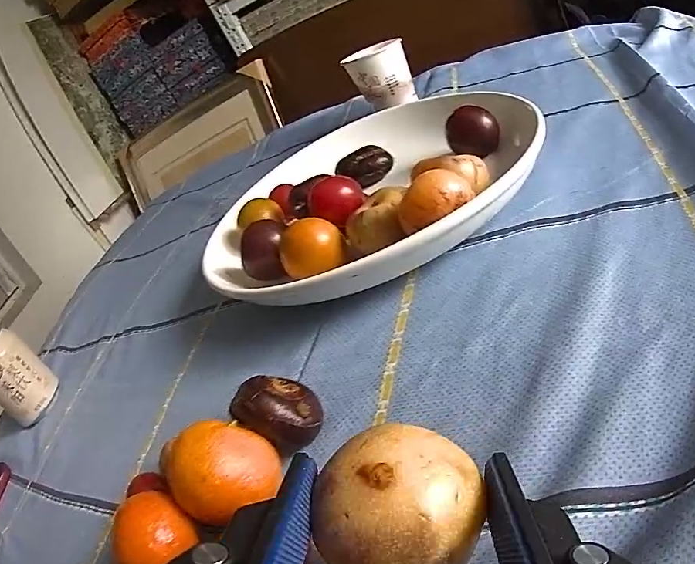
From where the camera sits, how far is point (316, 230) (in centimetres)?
26.5

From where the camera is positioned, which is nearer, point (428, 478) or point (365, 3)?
point (428, 478)

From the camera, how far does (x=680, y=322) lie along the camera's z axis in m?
0.155

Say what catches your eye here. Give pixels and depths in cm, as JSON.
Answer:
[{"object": "golden-brown round fruit", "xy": [399, 518], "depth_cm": 9.6}]

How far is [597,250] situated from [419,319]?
9.5 centimetres

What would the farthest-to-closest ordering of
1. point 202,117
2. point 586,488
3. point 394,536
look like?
point 202,117 > point 586,488 > point 394,536

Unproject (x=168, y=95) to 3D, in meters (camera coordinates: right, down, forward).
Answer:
(-0.654, -0.687, 1.550)

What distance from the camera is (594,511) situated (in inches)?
4.67

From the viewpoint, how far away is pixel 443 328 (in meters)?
0.219

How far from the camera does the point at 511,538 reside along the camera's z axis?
0.265 feet

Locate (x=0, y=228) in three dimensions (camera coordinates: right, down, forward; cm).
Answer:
(-109.5, -20.7, 120.0)

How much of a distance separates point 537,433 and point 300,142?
542 mm

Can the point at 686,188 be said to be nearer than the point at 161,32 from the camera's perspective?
Yes

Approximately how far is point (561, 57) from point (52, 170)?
5.105ft

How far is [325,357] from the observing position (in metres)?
0.243

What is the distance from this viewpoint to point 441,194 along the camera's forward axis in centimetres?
22.5

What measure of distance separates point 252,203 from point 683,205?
28.9 centimetres

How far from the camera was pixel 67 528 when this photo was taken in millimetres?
235
